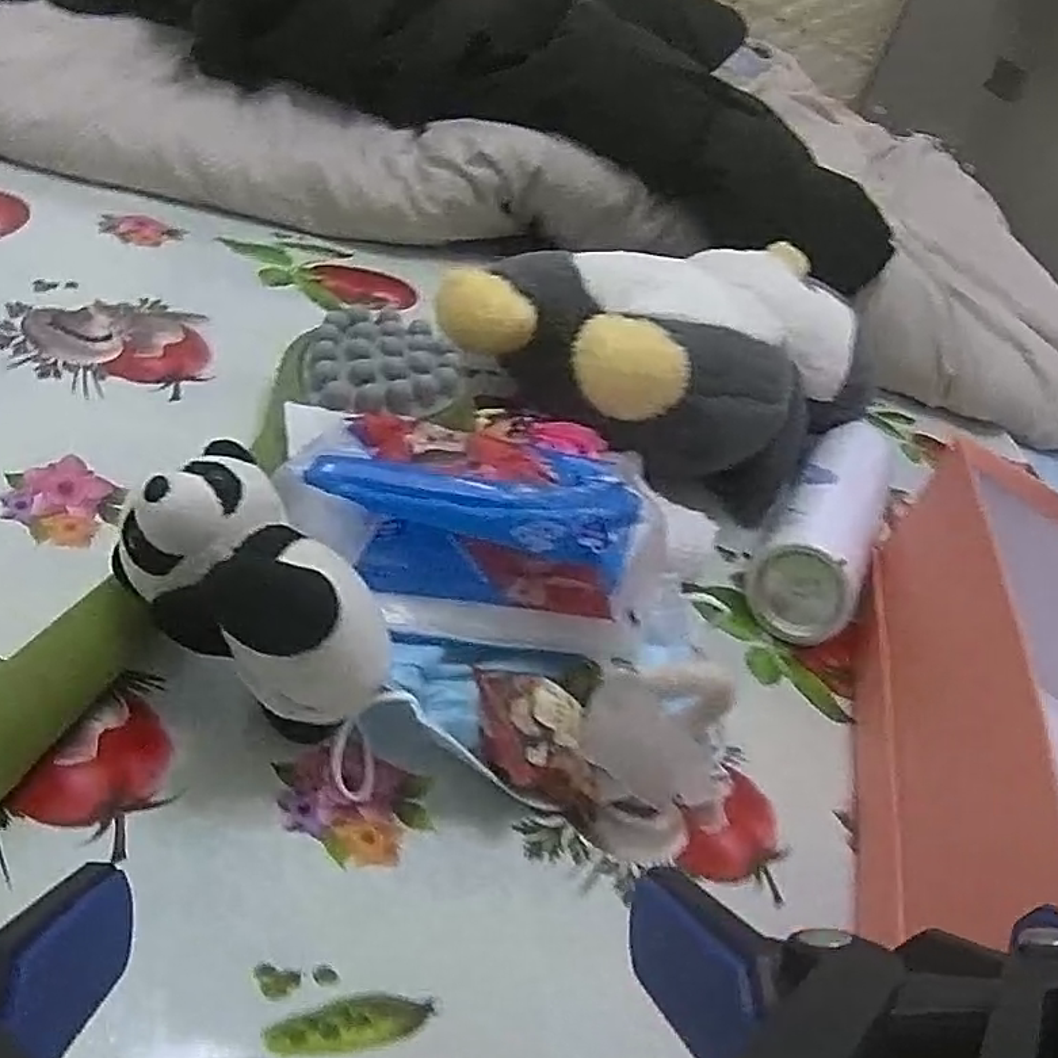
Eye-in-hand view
If this photo were rotated 180 degrees, would the panda toy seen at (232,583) end up right of centre? Return JSON. Answer: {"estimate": "yes"}
If you cut the photo in half but wanted to keep the panda toy, which half would you throw away, left or right? Return JSON. Answer: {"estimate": "right"}
